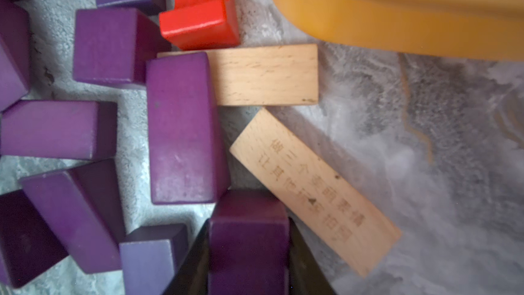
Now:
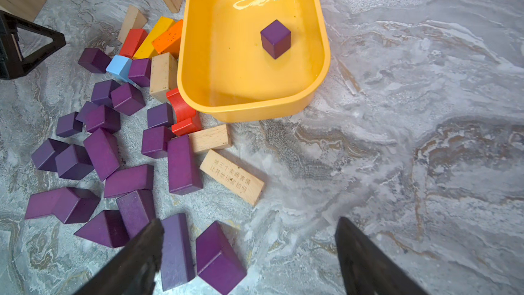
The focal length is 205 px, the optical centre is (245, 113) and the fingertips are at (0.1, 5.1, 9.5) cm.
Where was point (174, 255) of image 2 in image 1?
out of view
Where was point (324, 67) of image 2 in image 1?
out of view
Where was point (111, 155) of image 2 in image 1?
[4, 61]
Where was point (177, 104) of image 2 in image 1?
out of view
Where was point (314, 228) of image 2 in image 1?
out of view
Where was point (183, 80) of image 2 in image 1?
out of view
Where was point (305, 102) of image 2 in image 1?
out of view
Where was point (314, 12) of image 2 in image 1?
out of view
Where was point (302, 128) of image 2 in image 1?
[519, 103]
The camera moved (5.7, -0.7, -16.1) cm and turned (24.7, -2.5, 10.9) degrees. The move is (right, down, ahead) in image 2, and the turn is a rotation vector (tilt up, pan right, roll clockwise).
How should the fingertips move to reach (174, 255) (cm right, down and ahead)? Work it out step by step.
Match in image 1: out of view, so can't triangulate
Depth by eye ≈ 21.1 cm
Right of the camera ≈ -7.3 cm
Down from the camera ≈ 13.7 cm
From the fingertips = (right, down, depth) - fingertips = (-7.3, 13.7, 21.1) - (0.1, 5.1, 9.5) = (-7.4, 8.6, 11.6) cm
Between the fingers? no
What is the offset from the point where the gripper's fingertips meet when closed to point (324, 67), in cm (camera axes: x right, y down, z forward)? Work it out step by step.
Match in image 1: out of view, so can't triangulate
Depth by eye ≈ 19.2 cm
Right of the camera ≈ 7.4 cm
Down from the camera ≈ -4.0 cm
From the fingertips = (right, down, depth) - fingertips = (7.4, -4.0, 19.2) - (0.1, 5.1, 9.5) = (7.3, -9.1, 9.7) cm
Between the fingers? no
